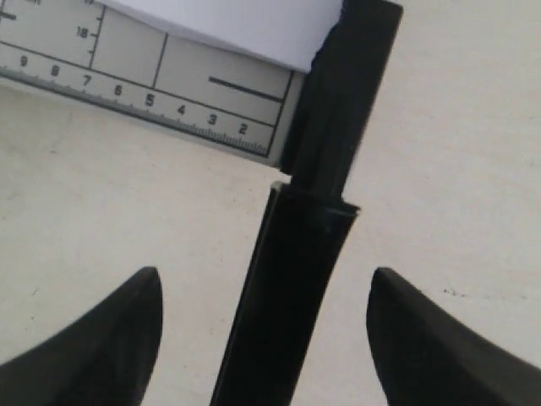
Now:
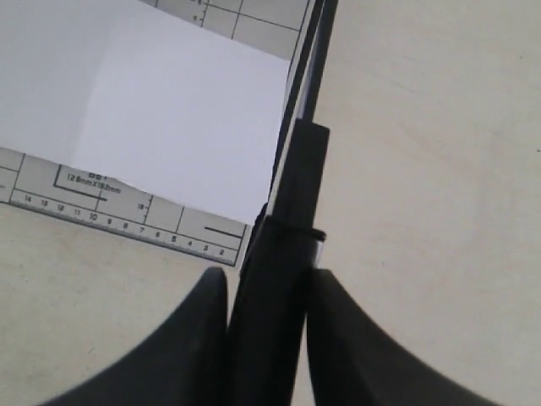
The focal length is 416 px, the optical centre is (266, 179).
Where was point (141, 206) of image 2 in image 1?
[83, 32]
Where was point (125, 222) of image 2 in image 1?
[54, 65]
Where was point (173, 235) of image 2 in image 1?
[149, 93]
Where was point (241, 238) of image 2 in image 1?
[281, 101]
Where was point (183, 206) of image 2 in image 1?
[165, 33]
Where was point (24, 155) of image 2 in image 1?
out of view
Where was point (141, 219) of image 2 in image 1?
[84, 58]
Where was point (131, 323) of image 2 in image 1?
[96, 250]
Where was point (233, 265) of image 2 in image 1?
[266, 154]
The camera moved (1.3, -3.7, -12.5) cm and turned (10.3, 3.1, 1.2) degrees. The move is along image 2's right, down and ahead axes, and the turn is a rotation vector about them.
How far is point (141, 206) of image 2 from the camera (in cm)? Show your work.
Same point in image 1: (83, 32)
Lens distortion: small
Without the rotation = (83, 32) rotated by (-10.3, -3.1, -1.2) degrees = (62, 113)
Disparity in y = 113 − 206 = -93 px
Pixels from centre = 113 − 179 = -66 px
Depth = (focal length × move down − pixels from centre × move ahead) / disparity = (416 × (-3.7) − (-66) × (-12.5)) / (-93) = (-1539.2 − 825) / (-93) = -2364.2 / (-93) = 25.4 cm
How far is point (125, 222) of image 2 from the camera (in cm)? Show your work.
Same point in image 1: (54, 65)
Lens distortion: small
Without the rotation = (54, 65) rotated by (-10.3, -3.1, -1.2) degrees = (31, 145)
Disparity in x = 31 − 125 = -94 px
Pixels from centre = 31 − 266 = -235 px
Depth = (focal length × move right − pixels from centre × move ahead) / disparity = (416 × 1.3 − (-235) × (-12.5)) / (-94) = (540.8 − 2937.5) / (-94) = -2396.7 / (-94) = 25.5 cm
